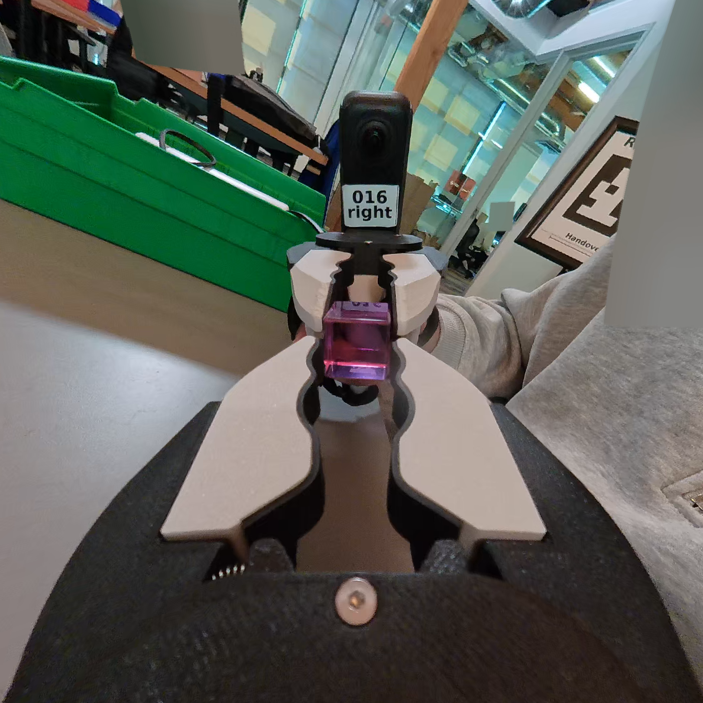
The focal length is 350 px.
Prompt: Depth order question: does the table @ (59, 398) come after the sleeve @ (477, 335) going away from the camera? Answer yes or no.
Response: no

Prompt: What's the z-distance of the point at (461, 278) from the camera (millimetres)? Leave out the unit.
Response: 4773

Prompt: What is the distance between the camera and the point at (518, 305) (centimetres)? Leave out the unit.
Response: 37.0

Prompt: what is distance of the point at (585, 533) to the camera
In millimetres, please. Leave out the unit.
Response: 60

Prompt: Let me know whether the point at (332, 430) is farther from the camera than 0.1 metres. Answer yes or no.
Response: yes

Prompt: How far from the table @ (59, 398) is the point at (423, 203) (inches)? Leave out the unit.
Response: 185.3

